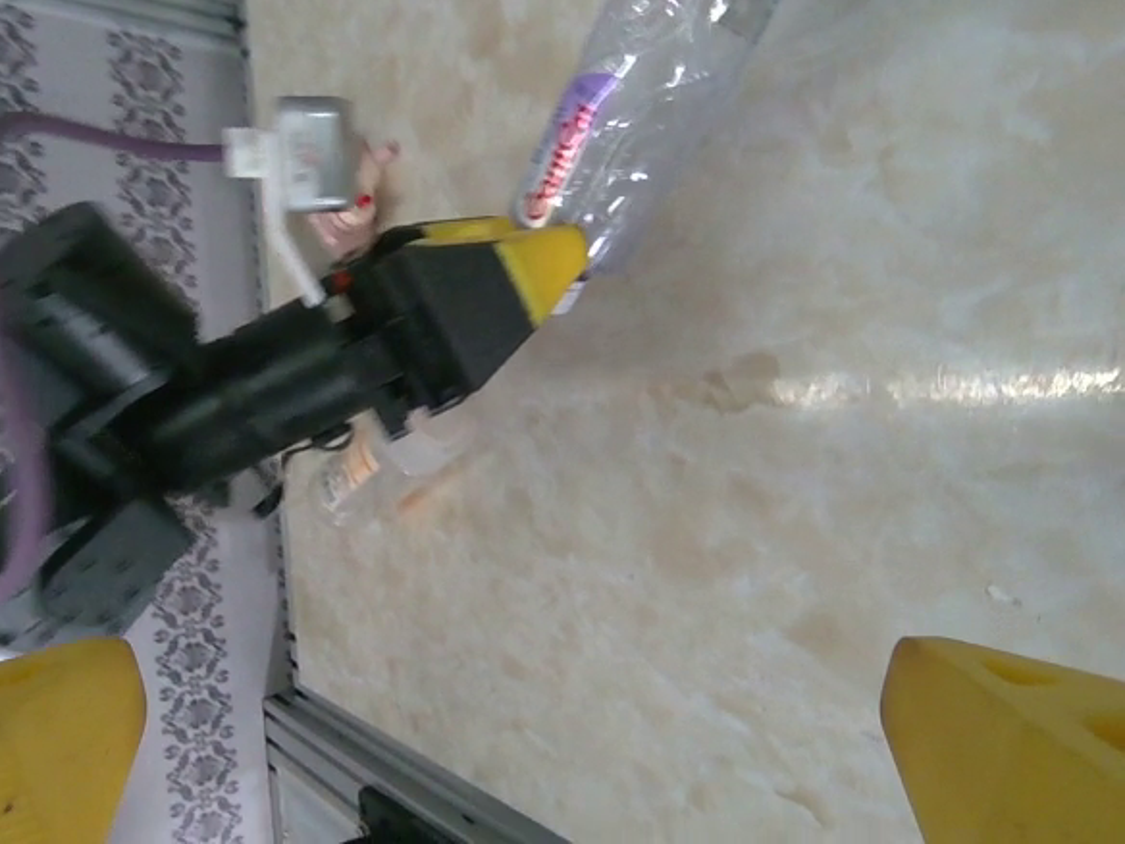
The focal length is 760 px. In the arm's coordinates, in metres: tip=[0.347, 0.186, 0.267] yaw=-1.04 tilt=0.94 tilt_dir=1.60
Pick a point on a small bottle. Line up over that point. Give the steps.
Small bottle: pixel (374, 473)
Spot straight below the gripper: (1082, 465)
Gap right in the image ≈ -0.372 m
Gap up in the image ≈ -0.040 m
Image right, in the arm's axes = (cos(yaw), sin(yaw)) = (cos(-1.04), sin(-1.04)) = (0.506, -0.862)
Image up, in the arm's axes = (-sin(yaw), cos(yaw)) = (0.862, 0.506)
Move = gap right * image right + gap up * image up = -0.372 * (0.506, -0.862) + (-0.040) * (0.862, 0.506) = (-0.223, 0.300) m
New position = tip + move = (0.347, 0.186) + (-0.223, 0.300) = (0.124, 0.486) m
Length of the move = sqrt((-0.223)^2 + 0.300^2) = 0.374 m
Lined up before moving (within 0.02 m)? 0.374 >= 0.02, so no
